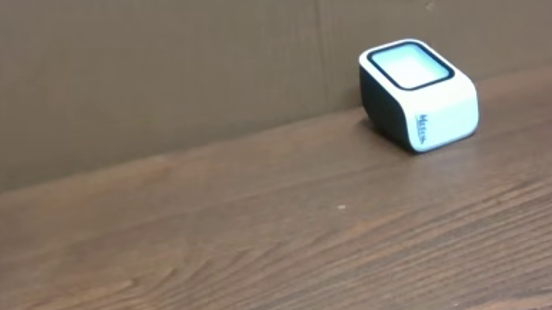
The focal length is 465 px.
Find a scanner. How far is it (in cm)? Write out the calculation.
Position in the image: (417, 94)
Endpoints: (364, 113), (466, 76)
Size in pixels = sqrt((466 - 364)^2 + (113 - 76)^2) = 109 px
Physical size: about 11.7 cm
Distance = focal length * physical size / size in pixels = 465 * 11.7 / 109 = 49.9 cm
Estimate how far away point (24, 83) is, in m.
0.585
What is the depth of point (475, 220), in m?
0.384
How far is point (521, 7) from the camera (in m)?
0.613
